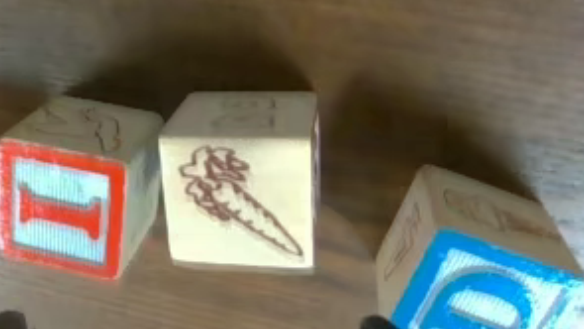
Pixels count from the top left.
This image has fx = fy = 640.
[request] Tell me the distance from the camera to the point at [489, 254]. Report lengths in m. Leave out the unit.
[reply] 0.130
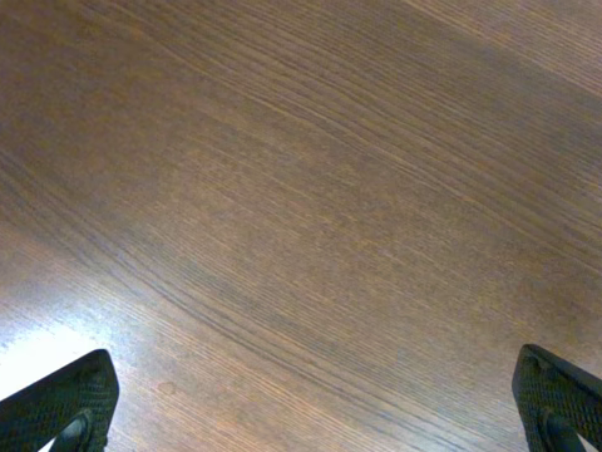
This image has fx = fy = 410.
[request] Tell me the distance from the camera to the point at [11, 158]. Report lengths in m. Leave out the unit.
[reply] 0.323
